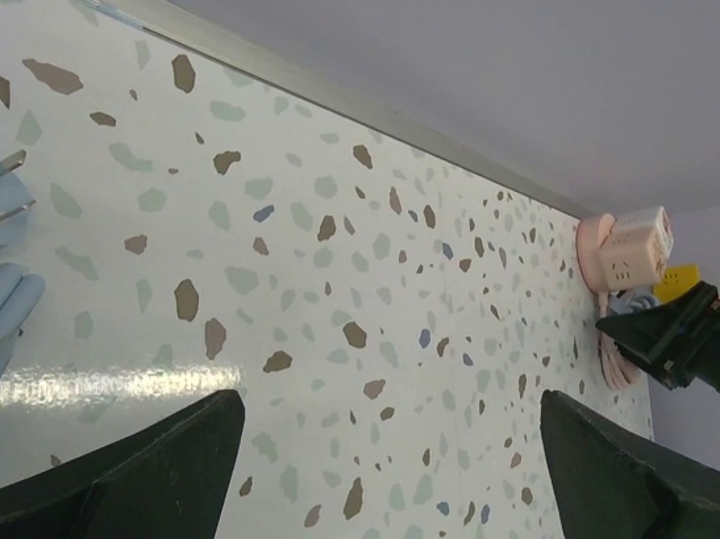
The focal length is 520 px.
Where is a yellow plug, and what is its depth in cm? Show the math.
Position in the image: (679, 278)
Opposite edges: (658, 297), (695, 264)
Size in the image = sqrt((695 - 658)^2 + (297 - 264)^2) = 50 px
True size: about 7.0 cm
Depth = focal length * true size / size in the image = 520 * 7.0 / 50 = 72.8 cm
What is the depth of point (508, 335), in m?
0.483
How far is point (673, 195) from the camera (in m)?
0.697
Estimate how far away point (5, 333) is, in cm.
19.3
